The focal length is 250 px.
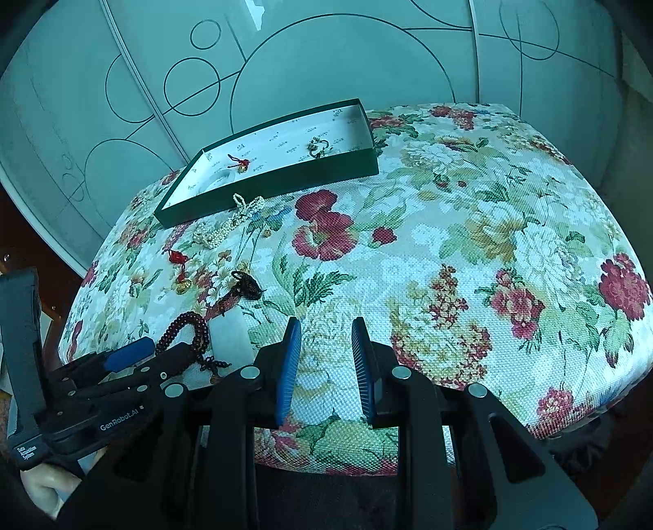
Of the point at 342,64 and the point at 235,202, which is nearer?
the point at 235,202

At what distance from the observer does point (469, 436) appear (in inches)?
1.97

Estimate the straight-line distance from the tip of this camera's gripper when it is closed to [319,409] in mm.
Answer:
57

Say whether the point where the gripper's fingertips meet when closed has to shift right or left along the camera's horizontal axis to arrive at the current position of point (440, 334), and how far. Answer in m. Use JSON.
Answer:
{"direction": "right", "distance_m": 0.073}

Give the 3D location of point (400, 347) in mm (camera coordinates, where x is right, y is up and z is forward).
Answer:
(48, -55, 151)

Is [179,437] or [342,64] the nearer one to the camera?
[179,437]

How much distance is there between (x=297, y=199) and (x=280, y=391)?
23.7cm

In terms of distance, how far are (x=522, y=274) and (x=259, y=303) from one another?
0.216m

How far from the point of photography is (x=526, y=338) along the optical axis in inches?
4.93

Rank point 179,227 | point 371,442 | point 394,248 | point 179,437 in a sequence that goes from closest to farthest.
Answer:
point 179,437 → point 371,442 → point 394,248 → point 179,227

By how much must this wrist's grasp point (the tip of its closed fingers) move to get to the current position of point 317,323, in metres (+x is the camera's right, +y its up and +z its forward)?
(-0.008, -0.007, 0.050)

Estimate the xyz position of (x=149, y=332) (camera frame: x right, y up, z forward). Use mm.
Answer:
(-194, -76, 218)

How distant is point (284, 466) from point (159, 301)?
222mm

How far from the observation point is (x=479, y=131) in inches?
11.31

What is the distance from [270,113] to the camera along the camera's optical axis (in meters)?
0.459

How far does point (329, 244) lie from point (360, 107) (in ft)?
0.953

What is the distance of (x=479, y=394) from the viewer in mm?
61

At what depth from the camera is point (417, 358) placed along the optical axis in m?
0.144

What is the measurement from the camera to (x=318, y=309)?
18.6cm

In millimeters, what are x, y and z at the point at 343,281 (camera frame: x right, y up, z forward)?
(13, -14, 195)

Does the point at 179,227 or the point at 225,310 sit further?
the point at 179,227

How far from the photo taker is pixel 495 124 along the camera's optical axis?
294 millimetres

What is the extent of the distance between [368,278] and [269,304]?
0.082 m

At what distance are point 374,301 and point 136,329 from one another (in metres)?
0.270

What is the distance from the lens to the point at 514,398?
0.106m

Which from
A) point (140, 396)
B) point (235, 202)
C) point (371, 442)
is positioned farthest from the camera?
point (235, 202)

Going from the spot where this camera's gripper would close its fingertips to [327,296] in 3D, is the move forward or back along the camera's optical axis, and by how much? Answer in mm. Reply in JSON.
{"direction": "forward", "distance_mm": 62}
